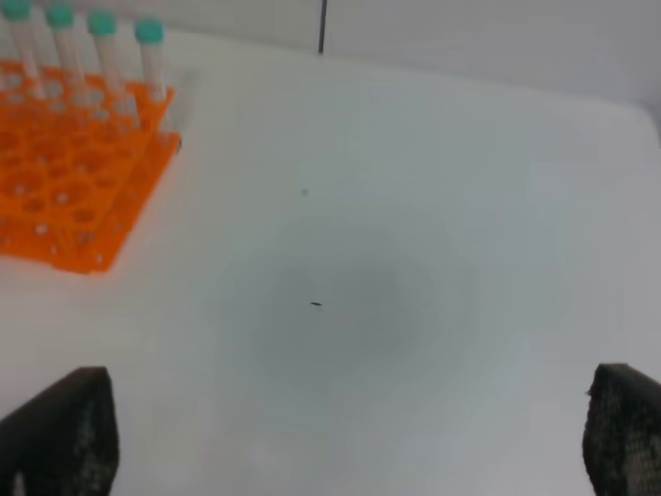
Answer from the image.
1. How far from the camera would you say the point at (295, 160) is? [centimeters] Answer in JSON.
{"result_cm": 58}
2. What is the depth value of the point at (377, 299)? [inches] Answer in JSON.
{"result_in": 19}
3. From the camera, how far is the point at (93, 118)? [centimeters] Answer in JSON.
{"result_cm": 51}
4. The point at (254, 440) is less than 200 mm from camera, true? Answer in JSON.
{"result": false}
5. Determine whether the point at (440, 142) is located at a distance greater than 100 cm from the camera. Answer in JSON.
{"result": false}
